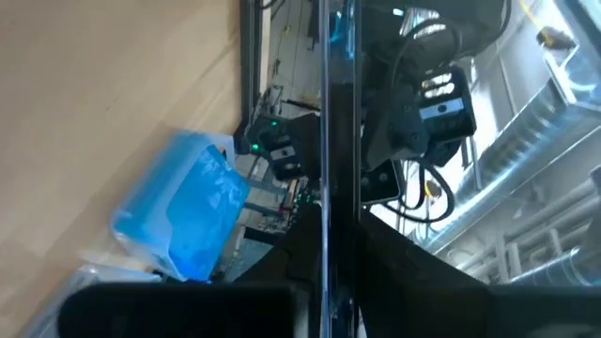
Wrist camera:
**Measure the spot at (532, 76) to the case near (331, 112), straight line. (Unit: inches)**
About 155.1 inches.

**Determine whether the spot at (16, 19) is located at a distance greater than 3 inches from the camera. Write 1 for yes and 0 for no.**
1

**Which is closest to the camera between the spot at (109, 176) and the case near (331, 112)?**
The case near (331, 112).

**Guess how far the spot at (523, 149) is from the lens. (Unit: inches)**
About 107.3 inches.

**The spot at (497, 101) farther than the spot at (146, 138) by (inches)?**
About 122.9 inches.

